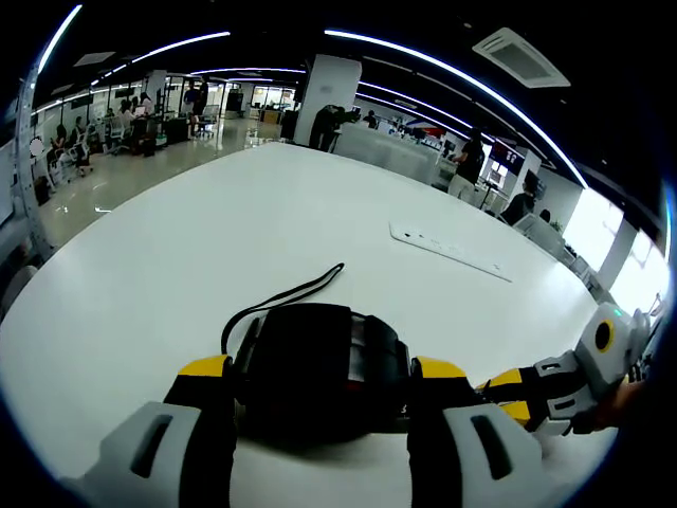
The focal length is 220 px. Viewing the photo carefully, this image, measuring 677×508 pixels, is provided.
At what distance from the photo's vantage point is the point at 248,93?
179.85 inches

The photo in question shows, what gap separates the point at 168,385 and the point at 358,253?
9.95 inches

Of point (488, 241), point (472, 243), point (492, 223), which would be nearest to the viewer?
point (472, 243)

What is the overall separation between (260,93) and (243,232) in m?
6.370

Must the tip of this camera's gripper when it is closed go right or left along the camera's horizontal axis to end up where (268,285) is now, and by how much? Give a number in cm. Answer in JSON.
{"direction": "left", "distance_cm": 6.3}

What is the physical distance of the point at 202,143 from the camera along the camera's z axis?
11.403ft

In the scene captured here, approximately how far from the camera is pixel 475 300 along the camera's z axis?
0.267 m

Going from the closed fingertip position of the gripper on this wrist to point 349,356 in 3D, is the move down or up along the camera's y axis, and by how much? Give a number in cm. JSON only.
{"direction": "up", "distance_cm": 1.9}

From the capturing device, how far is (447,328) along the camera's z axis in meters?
0.211

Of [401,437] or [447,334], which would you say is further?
[447,334]

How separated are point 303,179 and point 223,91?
6366 mm

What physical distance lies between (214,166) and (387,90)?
6.178m

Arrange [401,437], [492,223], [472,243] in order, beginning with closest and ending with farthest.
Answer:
[401,437] < [472,243] < [492,223]

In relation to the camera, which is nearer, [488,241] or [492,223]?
[488,241]

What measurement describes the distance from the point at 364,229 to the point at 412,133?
6.058 meters

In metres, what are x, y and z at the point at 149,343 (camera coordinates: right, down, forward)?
(-0.139, 0.067, 0.120)

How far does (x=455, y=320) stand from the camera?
0.738ft

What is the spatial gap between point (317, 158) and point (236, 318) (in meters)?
0.684

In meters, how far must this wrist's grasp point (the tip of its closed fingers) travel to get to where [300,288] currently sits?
0.099

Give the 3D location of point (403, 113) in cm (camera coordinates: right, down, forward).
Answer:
(197.9, -386.0, 486.7)

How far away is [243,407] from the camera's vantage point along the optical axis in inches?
4.20

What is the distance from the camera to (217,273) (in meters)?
0.199

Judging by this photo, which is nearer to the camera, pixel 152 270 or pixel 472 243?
pixel 152 270

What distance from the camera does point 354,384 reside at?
75mm

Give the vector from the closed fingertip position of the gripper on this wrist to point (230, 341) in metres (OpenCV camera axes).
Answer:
(-0.079, 0.005, 0.033)

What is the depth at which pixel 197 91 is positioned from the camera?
342.1 cm

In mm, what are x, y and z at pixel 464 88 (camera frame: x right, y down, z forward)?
(2943, -3682, 3117)
